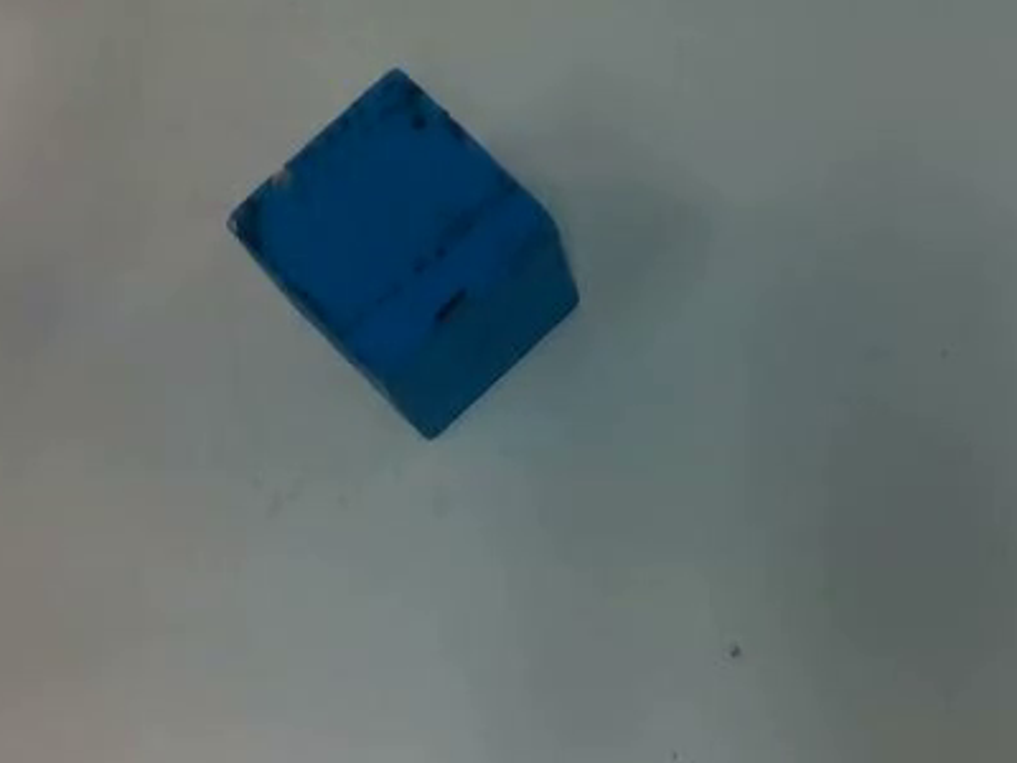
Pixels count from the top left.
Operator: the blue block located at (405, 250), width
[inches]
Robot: Approximately 2.5 in
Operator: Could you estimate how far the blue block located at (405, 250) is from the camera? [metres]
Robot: Approximately 0.317 m
